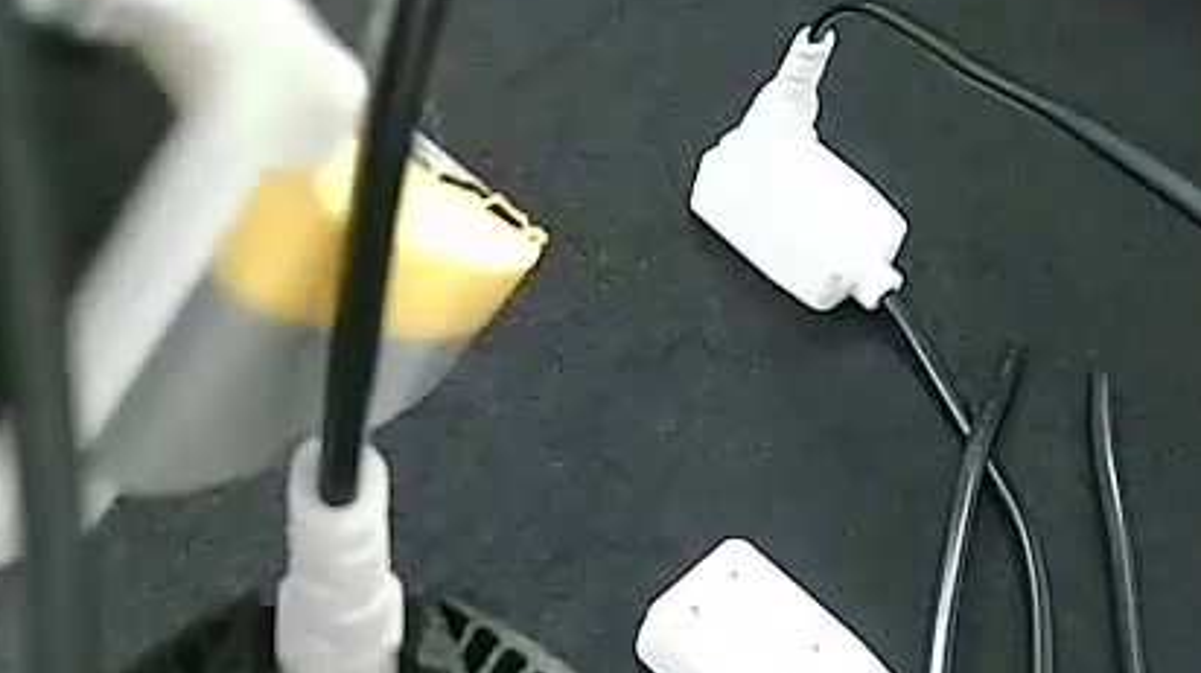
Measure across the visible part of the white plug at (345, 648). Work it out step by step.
True span ≈ 1.2 cm
Edges: (276, 645), (401, 652)
Apparent span = √((401 - 276)² + (652 - 645)²) = 125 px
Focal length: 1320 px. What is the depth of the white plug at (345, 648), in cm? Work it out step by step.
Depth = focal length · true span / apparent span = 1320 · 1.2 / 125 = 12.7 cm
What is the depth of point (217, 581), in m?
0.293
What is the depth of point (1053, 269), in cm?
33.8
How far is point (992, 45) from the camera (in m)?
0.384
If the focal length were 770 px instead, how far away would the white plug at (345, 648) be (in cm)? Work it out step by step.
Depth = focal length · true span / apparent span = 770 · 1.2 / 125 = 7.4 cm
